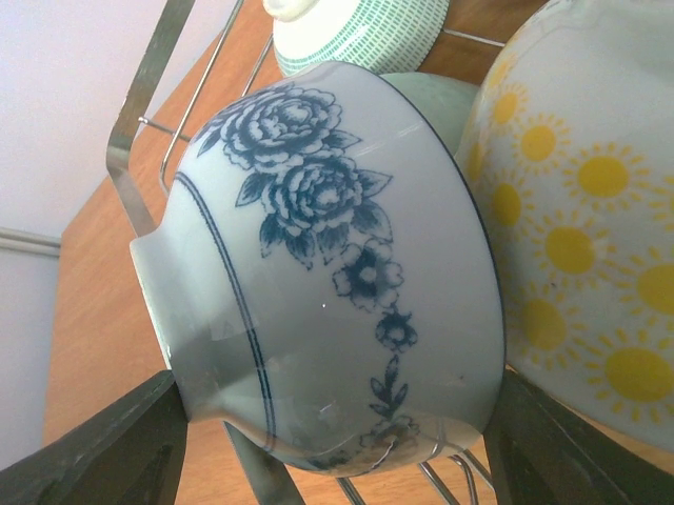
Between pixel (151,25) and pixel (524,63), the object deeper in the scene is pixel (151,25).
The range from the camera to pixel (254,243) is 7.6 cm.
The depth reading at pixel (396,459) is 8.5 cm.
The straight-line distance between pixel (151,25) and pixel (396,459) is 48.9 cm.
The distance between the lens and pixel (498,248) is 7.9 cm.
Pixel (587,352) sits 6.8 cm from the camera.
